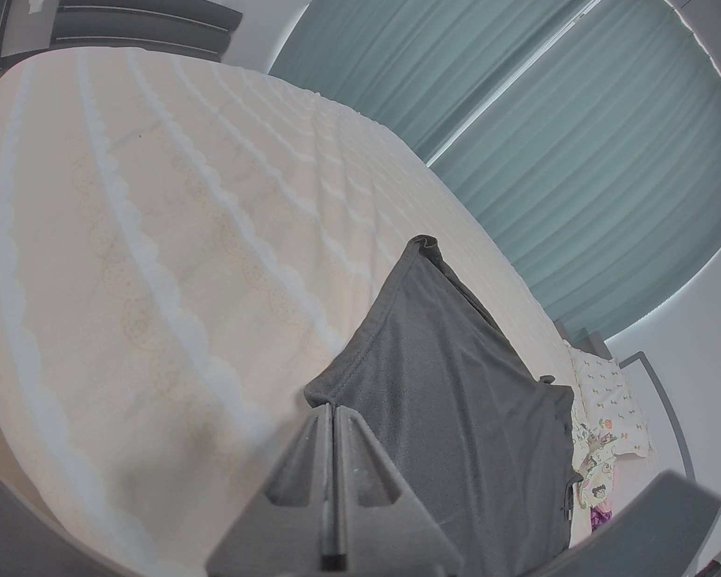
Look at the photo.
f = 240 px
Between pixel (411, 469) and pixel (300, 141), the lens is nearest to pixel (411, 469).
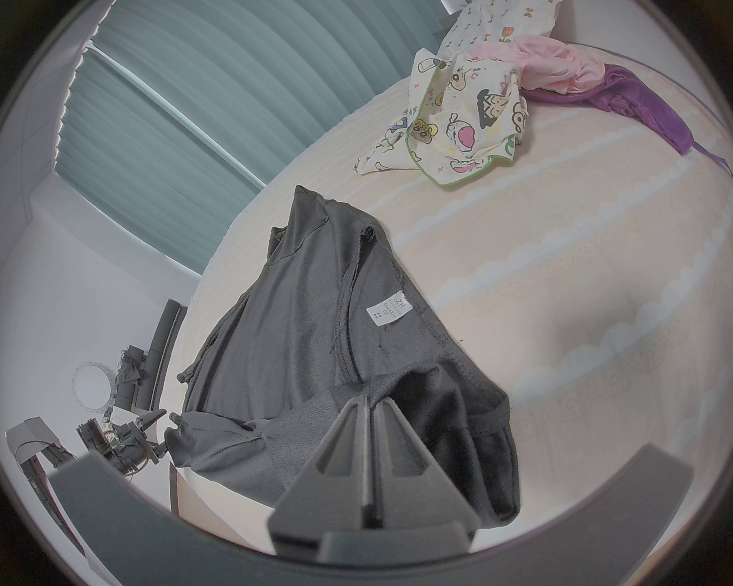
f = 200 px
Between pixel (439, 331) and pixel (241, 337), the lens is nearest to pixel (439, 331).
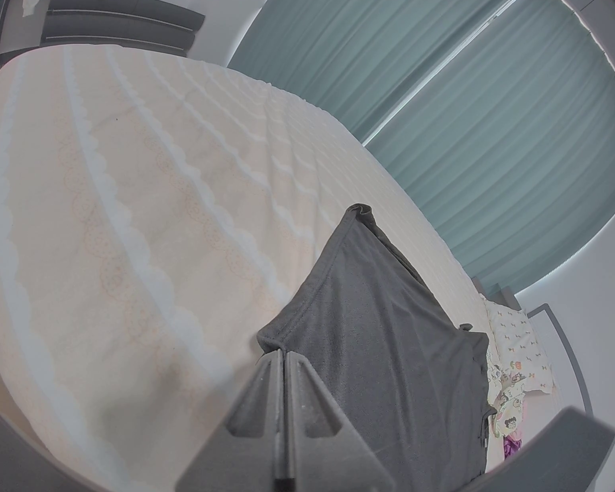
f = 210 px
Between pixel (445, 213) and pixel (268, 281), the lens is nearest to pixel (268, 281).
